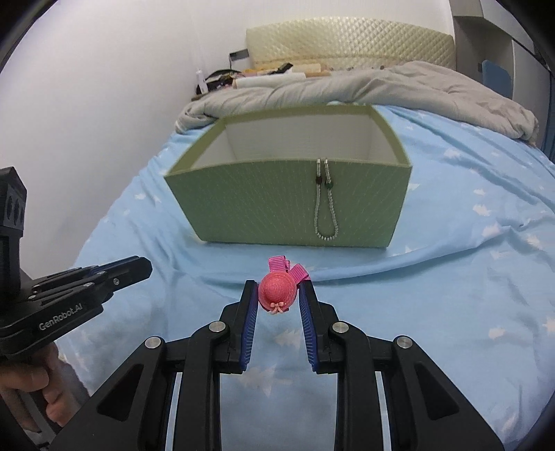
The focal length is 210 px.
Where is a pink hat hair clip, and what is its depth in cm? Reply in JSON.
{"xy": [278, 287], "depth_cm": 11.6}
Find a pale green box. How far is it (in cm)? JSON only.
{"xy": [243, 184], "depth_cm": 19.5}
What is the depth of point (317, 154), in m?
0.332
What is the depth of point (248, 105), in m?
0.618
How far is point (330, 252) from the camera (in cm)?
22.7
